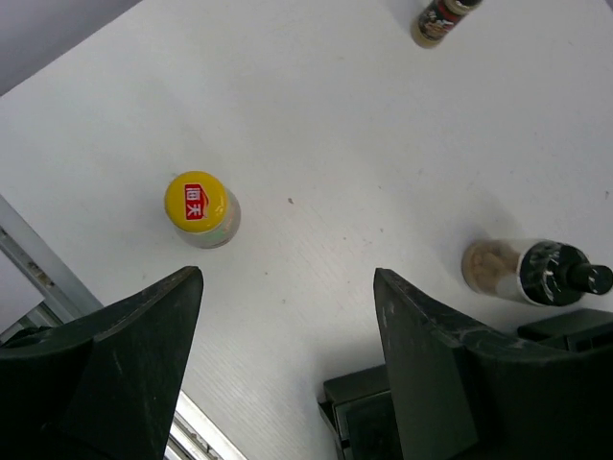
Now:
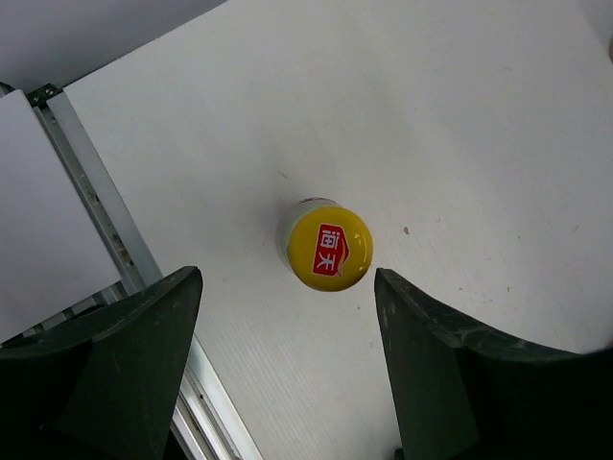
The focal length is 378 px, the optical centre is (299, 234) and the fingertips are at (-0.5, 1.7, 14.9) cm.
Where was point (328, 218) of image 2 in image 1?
[189, 179]
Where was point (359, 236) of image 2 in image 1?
[214, 189]
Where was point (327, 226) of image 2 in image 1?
[189, 185]
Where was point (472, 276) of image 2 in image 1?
[351, 226]
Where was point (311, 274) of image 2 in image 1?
[186, 221]
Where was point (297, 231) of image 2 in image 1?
[169, 196]
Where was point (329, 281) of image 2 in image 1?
[199, 224]
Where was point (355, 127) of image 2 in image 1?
[231, 124]
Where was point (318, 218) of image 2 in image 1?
[182, 181]
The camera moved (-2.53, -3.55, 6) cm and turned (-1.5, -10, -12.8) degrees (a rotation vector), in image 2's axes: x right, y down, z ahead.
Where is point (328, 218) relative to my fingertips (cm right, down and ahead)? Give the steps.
In image 1: (189, 179)
Lens distortion: small
Without the rotation = (189, 179) rotated by (1.5, 10, 12.8) degrees = (272, 156)
Disparity in y = 156 − 218 = -62 px
Pixels from centre = 156 − 234 = -78 px
Depth = (focal length × move down − pixels from centre × move ahead) / disparity = (378 × (-3.55) − (-78) × 6) / (-62) = (-1341.9 − (-468)) / (-62) = -873.9 / (-62) = 14.1 cm
Right of the camera = (x − centre x) × depth / focal length = (328 − 299) × 14.1 / 378 = 1.1 cm
Down from the camera = (y − centre y) × depth / focal length = (218 − 234) × 14.1 / 378 = -0.6 cm
From the fingertips = (right, down, depth) − fingertips = (1.1, -0.6, 14.1) − (-0.5, 1.7, 14.9) = (1.6, -2.3, -0.8) cm
Between the fingers? no
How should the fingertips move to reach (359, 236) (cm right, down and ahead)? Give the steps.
In image 1: (214, 189)
Lens distortion: small
Without the rotation = (214, 189) rotated by (1.5, 10, 12.8) degrees = (293, 170)
Disparity in x = 293 − 359 = -66 px
Pixels from centre = 293 − 299 = -6 px
Depth = (focal length × move right − pixels from centre × move ahead) / disparity = (378 × (-2.53) − (-6) × 6) / (-66) = (-956.34 − (-36)) / (-66) = -920.34 / (-66) = 13.9 cm
Right of the camera = (x − centre x) × depth / focal length = (359 − 299) × 13.9 / 378 = 2.2 cm
Down from the camera = (y − centre y) × depth / focal length = (236 − 234) × 13.9 / 378 = 0.1 cm
From the fingertips = (right, down, depth) − fingertips = (2.2, 0.1, 13.9) − (-0.5, 1.7, 14.9) = (2.7, -1.6, -1.0) cm
Between the fingers? maybe
